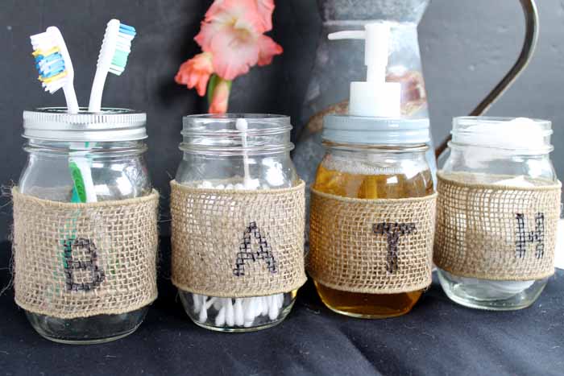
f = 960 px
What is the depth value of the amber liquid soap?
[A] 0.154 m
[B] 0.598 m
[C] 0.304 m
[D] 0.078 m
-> [B] 0.598 m
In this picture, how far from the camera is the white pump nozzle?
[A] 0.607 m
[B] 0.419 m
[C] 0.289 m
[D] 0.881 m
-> [A] 0.607 m
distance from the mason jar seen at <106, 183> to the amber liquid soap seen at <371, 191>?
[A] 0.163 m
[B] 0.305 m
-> [A] 0.163 m
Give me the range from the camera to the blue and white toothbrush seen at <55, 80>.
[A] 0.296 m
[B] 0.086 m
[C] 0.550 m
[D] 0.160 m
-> [C] 0.550 m
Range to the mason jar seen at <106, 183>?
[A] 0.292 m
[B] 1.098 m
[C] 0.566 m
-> [C] 0.566 m
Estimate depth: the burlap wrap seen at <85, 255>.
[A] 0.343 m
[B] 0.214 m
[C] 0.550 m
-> [C] 0.550 m
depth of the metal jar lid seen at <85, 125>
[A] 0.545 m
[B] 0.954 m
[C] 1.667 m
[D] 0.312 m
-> [A] 0.545 m
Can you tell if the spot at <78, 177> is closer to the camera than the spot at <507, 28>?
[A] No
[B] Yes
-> [B] Yes
